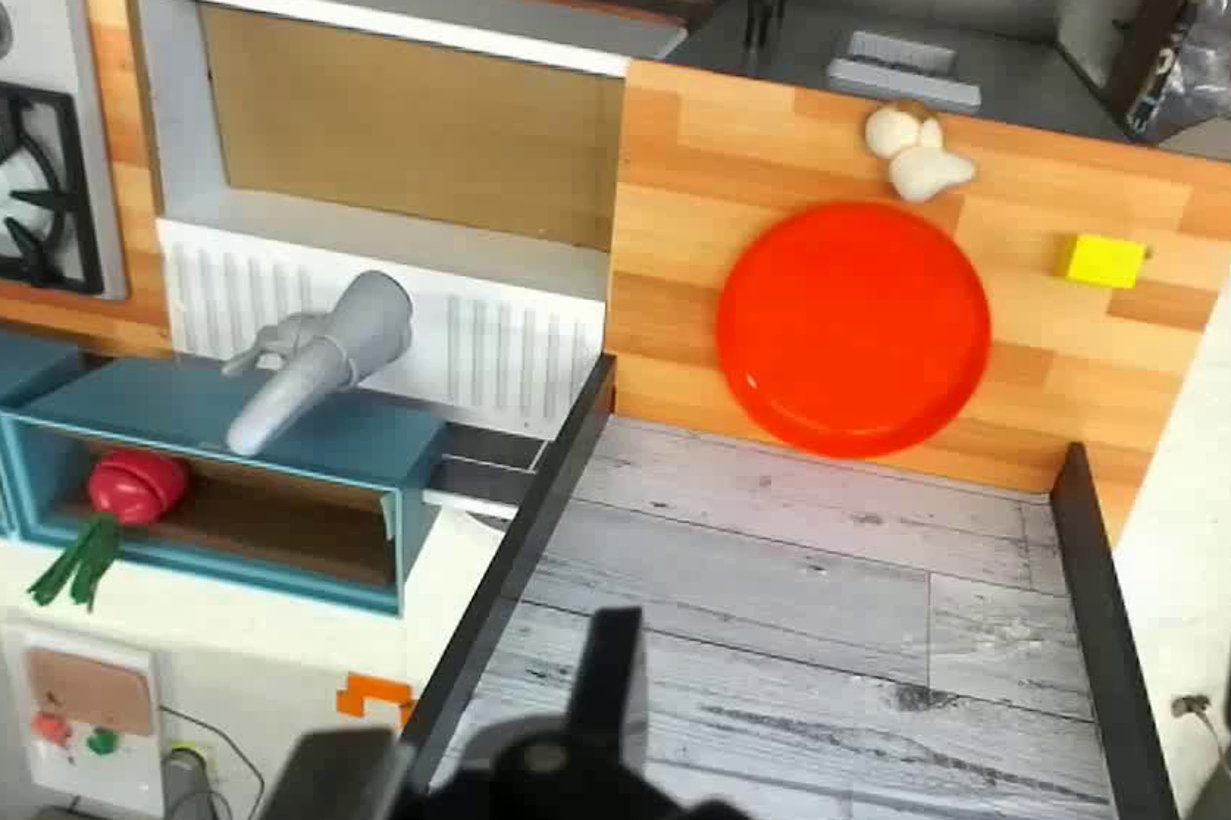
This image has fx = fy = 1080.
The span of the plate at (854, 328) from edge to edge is 19 cm.
